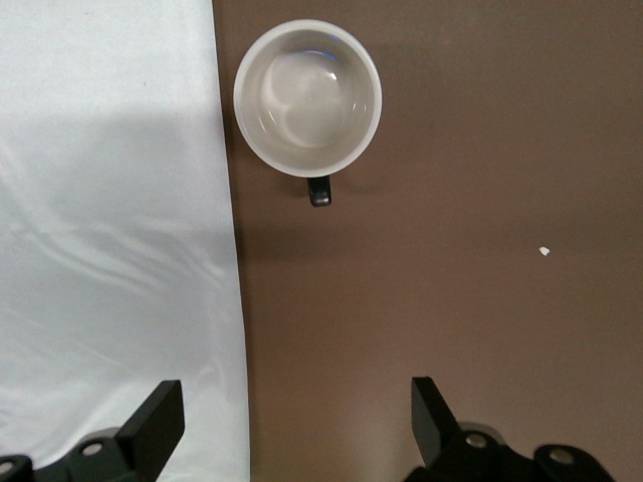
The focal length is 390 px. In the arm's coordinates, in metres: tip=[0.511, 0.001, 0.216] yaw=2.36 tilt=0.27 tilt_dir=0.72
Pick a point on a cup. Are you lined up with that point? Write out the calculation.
Cup: at (306, 82)
Where the gripper would land: (313, 217)
Gap right in the picture: about -0.004 m
Gap up in the picture: about 0.119 m
Picture right, in the arm's axes = (cos(yaw), sin(yaw)) = (cos(2.36), sin(2.36)) = (-0.710, 0.704)
Picture up, in the arm's axes = (-sin(yaw), cos(yaw)) = (-0.704, -0.710)
Move = gap right * picture right + gap up * picture up = -0.004 * (-0.710, 0.704) + 0.119 * (-0.704, -0.710) = (-0.081, -0.087) m
Goal = tip + move = (0.511, 0.001) + (-0.081, -0.087) = (0.430, -0.086) m
Length of the move = sqrt((-0.081)^2 + (-0.087)^2) = 0.119 m
Lined up (within 0.02 m)? 0.119 >= 0.02, so no
